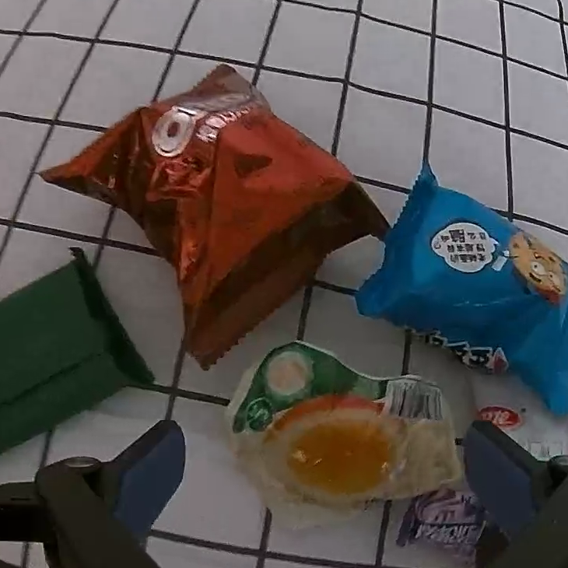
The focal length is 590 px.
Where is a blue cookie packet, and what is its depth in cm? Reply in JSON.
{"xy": [488, 287], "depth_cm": 17.6}
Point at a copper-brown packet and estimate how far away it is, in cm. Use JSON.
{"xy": [223, 209], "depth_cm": 15.9}
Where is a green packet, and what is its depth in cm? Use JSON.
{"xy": [13, 373], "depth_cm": 16.8}
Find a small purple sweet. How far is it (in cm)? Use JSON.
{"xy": [445, 524], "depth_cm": 17.5}
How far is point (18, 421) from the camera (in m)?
0.164
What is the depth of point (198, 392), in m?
0.187
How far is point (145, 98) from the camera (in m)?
0.223
